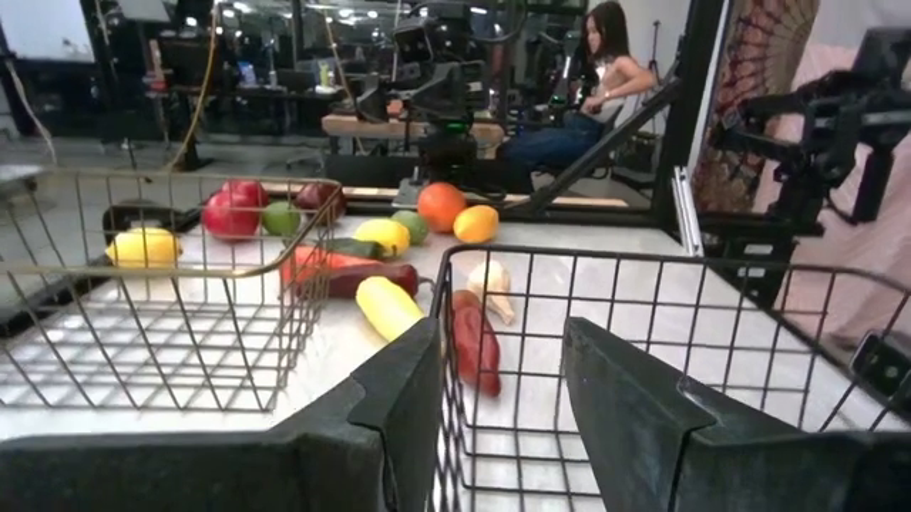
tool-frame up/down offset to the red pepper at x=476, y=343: down: 0.13m
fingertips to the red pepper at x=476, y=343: 0.26m
